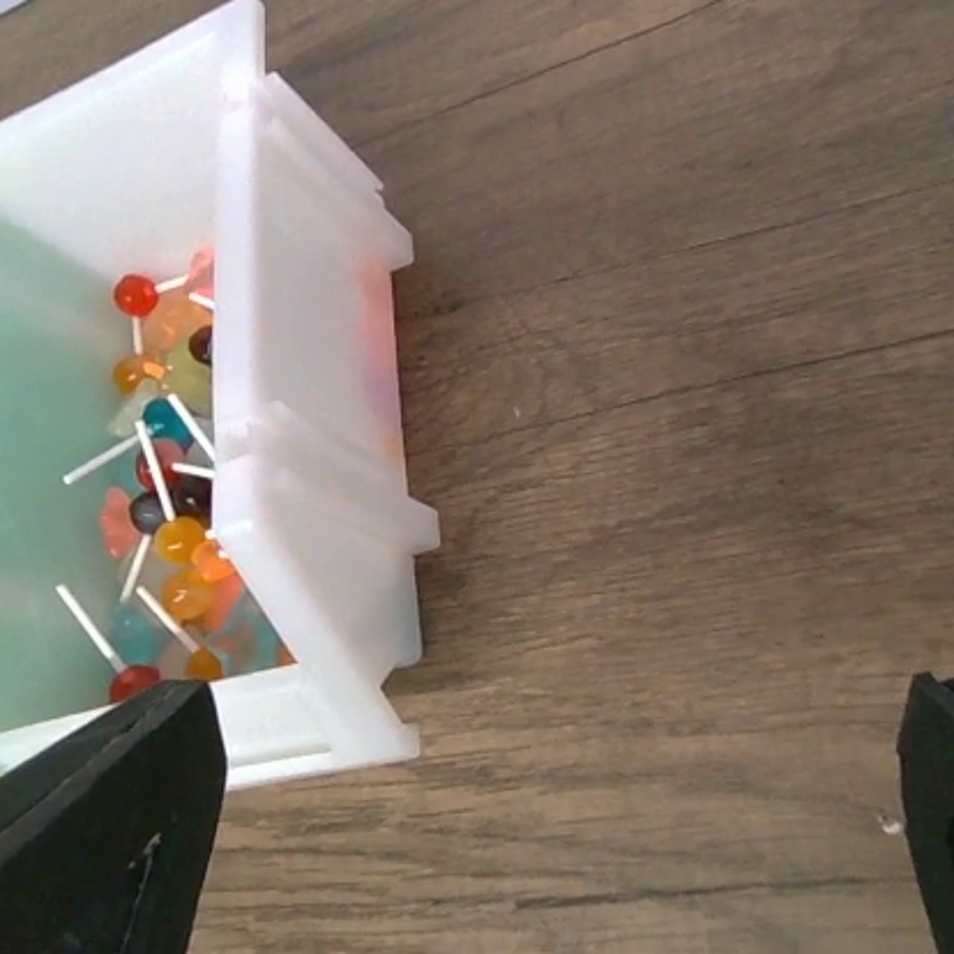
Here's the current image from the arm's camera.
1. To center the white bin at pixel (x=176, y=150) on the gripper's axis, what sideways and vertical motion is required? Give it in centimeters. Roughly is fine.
Left: 11 centimetres; up: 3 centimetres.
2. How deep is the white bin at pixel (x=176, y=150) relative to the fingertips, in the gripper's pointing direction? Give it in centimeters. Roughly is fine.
19 centimetres.
